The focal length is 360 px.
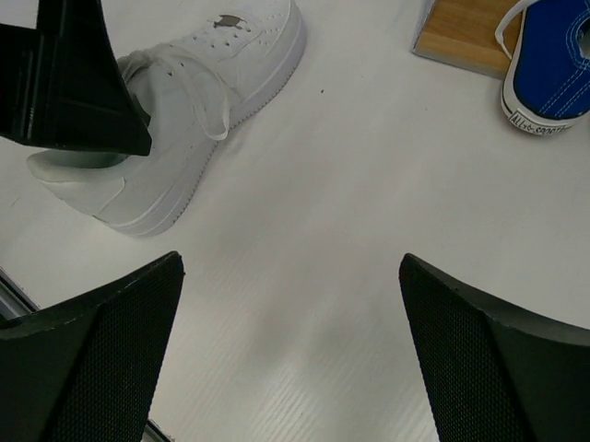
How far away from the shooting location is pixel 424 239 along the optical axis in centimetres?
29.8

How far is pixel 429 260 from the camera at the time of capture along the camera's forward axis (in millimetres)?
292

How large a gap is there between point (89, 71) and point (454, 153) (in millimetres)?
282

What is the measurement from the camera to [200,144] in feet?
1.00

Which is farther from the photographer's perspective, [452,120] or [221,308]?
[452,120]

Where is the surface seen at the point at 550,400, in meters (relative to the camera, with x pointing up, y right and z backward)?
(-0.032, 0.045, -0.063)

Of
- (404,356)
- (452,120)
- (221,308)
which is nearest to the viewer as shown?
(404,356)

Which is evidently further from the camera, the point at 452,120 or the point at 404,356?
the point at 452,120

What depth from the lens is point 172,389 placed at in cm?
28.5

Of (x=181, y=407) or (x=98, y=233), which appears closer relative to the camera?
(x=181, y=407)

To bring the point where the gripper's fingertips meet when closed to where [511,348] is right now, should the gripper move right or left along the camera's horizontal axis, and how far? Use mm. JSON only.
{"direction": "right", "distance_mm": 47}

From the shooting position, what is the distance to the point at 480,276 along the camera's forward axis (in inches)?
11.17

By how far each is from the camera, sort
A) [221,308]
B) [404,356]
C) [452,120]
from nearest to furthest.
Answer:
1. [404,356]
2. [221,308]
3. [452,120]

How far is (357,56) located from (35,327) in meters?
0.37

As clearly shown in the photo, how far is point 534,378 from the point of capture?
2.63 inches

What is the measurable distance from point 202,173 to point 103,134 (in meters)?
0.13

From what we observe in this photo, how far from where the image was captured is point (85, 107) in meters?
0.19

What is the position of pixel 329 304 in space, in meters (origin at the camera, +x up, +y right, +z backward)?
(-0.068, 0.027, -0.291)

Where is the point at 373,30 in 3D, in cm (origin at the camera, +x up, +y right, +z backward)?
(19.8, 8.1, -37.3)

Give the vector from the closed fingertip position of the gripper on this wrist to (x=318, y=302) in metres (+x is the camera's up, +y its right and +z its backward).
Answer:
(-0.048, 0.021, -0.144)

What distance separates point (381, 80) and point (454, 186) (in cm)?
12.8

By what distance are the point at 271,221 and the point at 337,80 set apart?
15.9 cm

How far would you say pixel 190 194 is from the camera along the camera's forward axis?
1.090 feet

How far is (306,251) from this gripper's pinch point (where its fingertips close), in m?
0.16

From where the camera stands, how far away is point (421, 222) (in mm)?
303

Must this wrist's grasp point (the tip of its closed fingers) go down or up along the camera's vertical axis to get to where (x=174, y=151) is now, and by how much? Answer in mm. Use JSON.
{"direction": "up", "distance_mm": 71}

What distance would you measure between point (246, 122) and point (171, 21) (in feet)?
0.57
